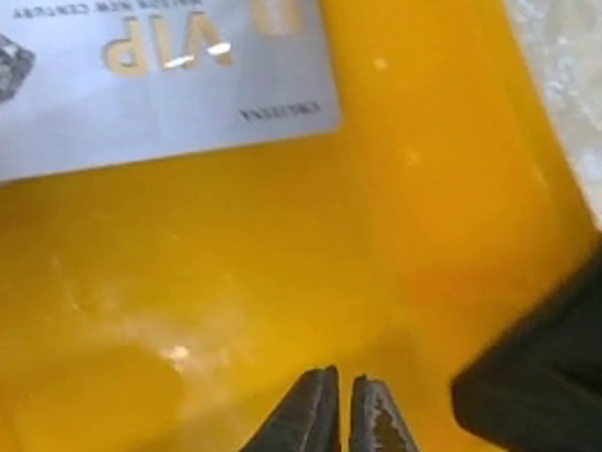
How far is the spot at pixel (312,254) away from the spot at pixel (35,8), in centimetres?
8.8
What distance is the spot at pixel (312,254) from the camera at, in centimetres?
23.0
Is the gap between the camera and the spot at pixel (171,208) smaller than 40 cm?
yes
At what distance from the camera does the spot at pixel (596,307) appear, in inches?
6.0
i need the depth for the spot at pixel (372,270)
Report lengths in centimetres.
22.8
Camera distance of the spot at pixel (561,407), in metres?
0.169
